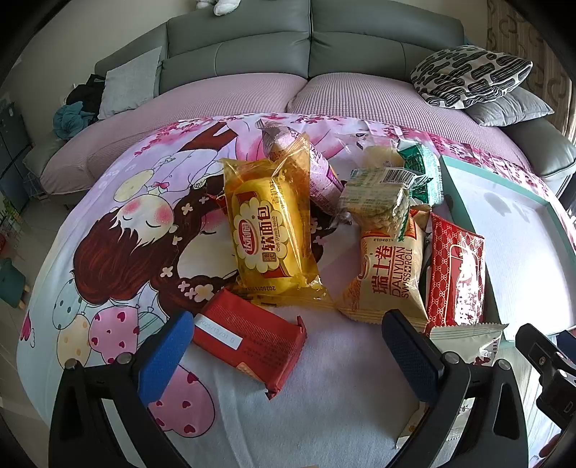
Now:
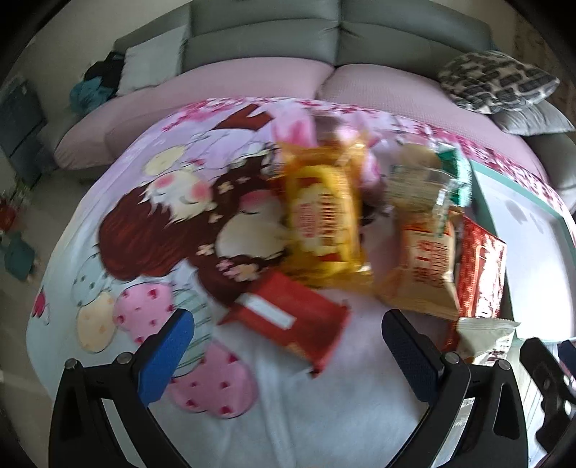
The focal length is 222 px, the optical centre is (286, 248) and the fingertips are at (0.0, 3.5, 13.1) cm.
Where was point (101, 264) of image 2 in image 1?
[76, 289]
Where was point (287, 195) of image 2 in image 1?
[232, 212]
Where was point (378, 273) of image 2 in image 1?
[337, 285]
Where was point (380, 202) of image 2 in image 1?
[337, 209]
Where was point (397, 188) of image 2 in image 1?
[353, 192]
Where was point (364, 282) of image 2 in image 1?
[317, 297]
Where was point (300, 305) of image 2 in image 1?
[249, 324]
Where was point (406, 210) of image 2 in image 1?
[363, 215]
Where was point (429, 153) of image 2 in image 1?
[391, 152]
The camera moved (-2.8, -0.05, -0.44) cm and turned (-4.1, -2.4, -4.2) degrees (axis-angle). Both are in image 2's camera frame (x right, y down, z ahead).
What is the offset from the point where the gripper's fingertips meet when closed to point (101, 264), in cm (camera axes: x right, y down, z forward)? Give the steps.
Same point in image 1: (76, 289)
Lens distortion: too large to triangulate
Depth ≈ 16.7 cm
Right of the camera ≈ -18.9 cm
Down from the camera ≈ 1.6 cm
From the fingertips = (right, down, depth) − fingertips = (-18.9, 1.6, 16.7) − (0.0, 3.5, 13.1) = (-18.9, -1.9, 3.6) cm
Between the fingers? no
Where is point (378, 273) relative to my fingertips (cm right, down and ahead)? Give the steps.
Same point in image 1: (337, 285)
Lens distortion: too large to triangulate
Depth ≈ 16.4 cm
Right of the camera ≈ 7.3 cm
Down from the camera ≈ 2.0 cm
From the fingertips = (right, down, depth) − fingertips = (7.3, 2.0, 16.4) − (0.0, 3.5, 13.1) = (7.3, -1.5, 3.3) cm
Between the fingers? no
